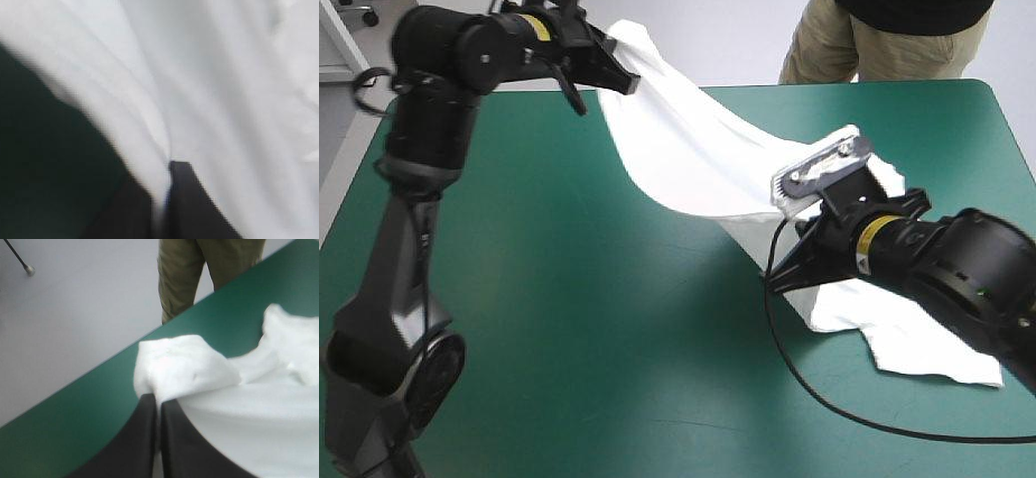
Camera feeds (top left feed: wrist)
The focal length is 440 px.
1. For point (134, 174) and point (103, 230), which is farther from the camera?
point (134, 174)
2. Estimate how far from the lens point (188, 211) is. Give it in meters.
0.093
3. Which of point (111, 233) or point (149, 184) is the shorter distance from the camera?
point (111, 233)
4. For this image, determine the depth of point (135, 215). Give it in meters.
0.091
